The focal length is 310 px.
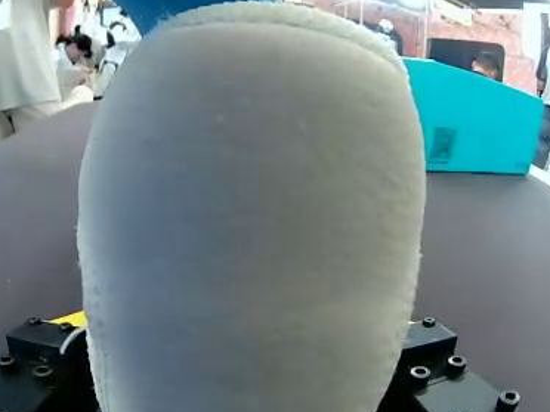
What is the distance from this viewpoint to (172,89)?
4.4 centimetres

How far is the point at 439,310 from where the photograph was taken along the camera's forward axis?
15.7cm

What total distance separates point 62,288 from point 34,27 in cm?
95.2

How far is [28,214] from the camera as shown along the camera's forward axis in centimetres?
20.0

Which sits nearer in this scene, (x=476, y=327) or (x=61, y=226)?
(x=476, y=327)

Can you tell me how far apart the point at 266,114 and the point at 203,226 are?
1.9cm

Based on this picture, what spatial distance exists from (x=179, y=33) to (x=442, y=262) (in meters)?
0.22

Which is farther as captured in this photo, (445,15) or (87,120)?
(445,15)

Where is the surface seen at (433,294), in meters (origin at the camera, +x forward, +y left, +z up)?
(0.170, -0.099, -0.055)

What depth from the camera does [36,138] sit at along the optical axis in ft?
1.32

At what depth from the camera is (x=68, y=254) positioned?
0.549 feet

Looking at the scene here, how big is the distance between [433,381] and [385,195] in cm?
5.1

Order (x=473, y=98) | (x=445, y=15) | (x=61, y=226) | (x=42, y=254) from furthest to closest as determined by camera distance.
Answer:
(x=445, y=15), (x=473, y=98), (x=61, y=226), (x=42, y=254)

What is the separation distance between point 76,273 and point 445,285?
0.23 meters

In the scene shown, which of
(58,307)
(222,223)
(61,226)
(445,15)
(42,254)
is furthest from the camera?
(445,15)

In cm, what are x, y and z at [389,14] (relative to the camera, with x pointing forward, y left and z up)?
(516.7, -247.3, 382.0)

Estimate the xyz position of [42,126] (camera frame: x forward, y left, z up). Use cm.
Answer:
(47.2, 45.3, 15.6)

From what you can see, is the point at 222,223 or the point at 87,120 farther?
the point at 87,120

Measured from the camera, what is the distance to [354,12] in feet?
17.25

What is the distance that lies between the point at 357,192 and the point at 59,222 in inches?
9.17

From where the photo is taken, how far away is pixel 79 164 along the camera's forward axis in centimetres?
30.5

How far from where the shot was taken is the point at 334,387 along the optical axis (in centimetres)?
4.8

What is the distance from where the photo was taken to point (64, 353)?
58 millimetres
